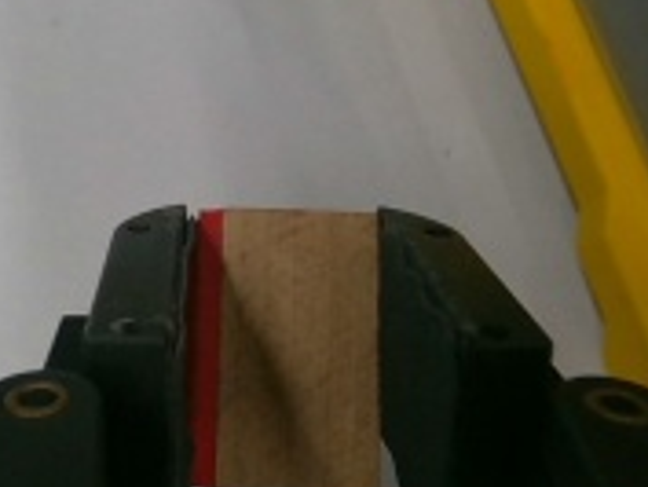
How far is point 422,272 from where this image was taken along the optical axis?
0.258ft

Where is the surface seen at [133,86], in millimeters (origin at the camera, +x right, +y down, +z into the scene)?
(-48, -40, 196)

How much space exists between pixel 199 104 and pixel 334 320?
4.95 inches

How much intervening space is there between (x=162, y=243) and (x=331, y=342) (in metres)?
0.020

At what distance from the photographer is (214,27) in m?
0.203

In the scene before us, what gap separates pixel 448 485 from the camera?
0.071 m

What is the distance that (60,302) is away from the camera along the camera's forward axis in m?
0.182

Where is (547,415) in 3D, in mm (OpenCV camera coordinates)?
(18, 14, 70)

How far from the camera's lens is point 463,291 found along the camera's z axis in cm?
7.6

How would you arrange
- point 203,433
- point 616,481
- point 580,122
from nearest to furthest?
point 616,481 → point 203,433 → point 580,122

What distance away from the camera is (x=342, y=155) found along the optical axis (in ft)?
0.660

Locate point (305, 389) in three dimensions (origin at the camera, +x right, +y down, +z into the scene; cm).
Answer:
(-0.2, 1.5, 8.3)

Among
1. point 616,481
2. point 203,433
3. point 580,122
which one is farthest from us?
point 580,122

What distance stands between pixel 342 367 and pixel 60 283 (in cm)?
11.8

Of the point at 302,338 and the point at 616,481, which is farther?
the point at 302,338

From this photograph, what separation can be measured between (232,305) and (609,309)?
0.422 feet

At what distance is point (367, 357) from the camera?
0.085 m

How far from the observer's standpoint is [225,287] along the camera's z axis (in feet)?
0.275

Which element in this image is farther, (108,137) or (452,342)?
(108,137)

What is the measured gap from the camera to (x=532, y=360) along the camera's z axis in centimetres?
7.1

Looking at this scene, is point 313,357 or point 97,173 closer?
point 313,357

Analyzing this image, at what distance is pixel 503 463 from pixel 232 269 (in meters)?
0.032
